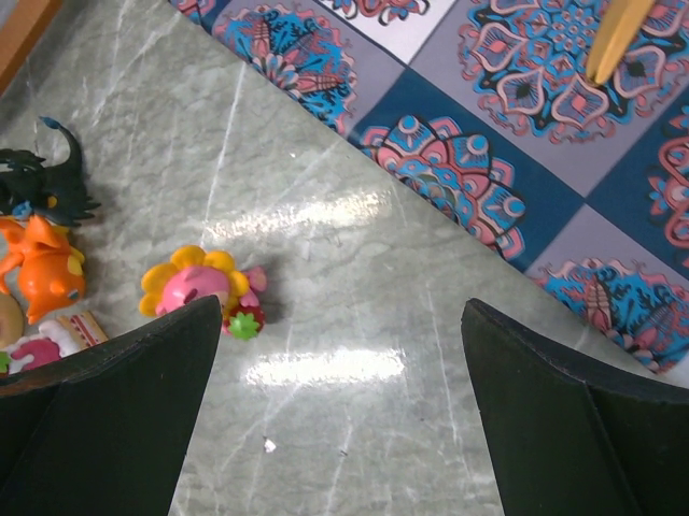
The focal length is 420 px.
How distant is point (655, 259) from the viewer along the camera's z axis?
194mm

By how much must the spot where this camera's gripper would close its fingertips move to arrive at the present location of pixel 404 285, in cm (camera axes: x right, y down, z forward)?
(3.4, -0.2, 8.7)

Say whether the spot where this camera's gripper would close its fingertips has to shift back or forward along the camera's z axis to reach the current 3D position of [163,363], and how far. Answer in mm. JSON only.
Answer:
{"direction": "back", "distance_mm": 41}

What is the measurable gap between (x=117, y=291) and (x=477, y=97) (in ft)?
0.881

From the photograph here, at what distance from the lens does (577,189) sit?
0.672ft

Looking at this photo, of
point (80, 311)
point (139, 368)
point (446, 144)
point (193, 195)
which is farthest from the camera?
point (80, 311)

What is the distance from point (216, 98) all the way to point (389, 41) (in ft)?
0.377

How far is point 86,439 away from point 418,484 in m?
0.205

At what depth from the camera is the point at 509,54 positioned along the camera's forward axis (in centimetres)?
21.4

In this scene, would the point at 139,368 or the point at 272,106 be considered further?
the point at 272,106

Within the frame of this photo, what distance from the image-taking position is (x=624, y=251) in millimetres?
197

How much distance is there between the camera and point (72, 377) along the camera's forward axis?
7.8cm

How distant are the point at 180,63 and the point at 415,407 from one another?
263mm

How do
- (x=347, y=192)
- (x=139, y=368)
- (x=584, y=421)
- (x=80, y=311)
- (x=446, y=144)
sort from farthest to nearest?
(x=80, y=311) → (x=347, y=192) → (x=446, y=144) → (x=139, y=368) → (x=584, y=421)

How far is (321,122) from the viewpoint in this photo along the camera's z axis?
0.794ft

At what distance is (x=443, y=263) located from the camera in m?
0.230

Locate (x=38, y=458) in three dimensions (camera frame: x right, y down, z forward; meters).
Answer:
(-0.050, 0.032, 0.067)

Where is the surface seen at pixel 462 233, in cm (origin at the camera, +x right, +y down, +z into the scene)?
(5.9, -1.2, 22.6)

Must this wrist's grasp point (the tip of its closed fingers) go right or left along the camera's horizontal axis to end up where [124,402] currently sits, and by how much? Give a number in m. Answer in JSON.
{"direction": "left", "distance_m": 0.044}

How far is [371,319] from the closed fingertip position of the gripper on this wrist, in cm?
9.7

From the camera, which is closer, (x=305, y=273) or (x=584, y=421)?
(x=584, y=421)

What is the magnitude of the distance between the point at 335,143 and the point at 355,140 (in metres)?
0.018

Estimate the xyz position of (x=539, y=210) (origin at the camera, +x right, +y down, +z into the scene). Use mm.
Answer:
(92, -22, 206)

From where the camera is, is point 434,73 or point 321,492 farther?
point 321,492

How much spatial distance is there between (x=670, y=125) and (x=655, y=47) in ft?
0.121

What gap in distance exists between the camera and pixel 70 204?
274mm

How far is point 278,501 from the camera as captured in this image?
10.44 inches
